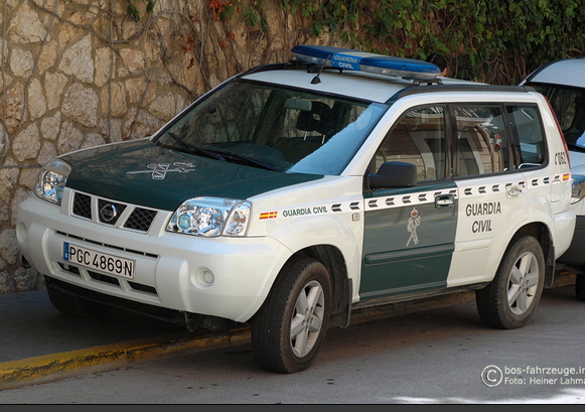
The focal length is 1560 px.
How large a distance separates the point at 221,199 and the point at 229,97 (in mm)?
2723

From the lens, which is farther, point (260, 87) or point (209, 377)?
point (260, 87)

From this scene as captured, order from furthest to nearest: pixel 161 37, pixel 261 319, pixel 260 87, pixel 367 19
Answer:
pixel 367 19 → pixel 161 37 → pixel 260 87 → pixel 261 319

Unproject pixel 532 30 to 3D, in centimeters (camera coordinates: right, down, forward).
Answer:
(352, -258, 2299)

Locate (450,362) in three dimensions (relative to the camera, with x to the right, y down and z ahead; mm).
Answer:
(1115, 1101, 11029)

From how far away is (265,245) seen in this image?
9086mm

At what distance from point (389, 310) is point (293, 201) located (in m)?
4.48

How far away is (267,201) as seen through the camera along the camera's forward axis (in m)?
9.19

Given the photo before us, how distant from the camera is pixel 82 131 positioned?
45.1 ft

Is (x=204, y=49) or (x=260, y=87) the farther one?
(x=204, y=49)

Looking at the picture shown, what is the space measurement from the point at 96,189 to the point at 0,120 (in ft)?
10.9

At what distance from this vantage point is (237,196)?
361 inches

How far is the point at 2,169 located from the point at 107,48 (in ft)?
5.92

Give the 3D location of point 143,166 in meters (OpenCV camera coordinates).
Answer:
(-0.96, -0.25, 10.09)

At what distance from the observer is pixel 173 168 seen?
1003 cm

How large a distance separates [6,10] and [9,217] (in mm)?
1692

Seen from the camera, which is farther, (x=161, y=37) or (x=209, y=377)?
(x=161, y=37)

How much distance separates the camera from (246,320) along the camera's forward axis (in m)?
9.34

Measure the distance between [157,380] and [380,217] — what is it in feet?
6.04

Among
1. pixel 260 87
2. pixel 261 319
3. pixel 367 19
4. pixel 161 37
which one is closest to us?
pixel 261 319

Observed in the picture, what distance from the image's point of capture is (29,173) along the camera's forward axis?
13105mm

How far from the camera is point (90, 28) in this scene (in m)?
13.7

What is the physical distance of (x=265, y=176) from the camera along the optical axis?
9796 mm
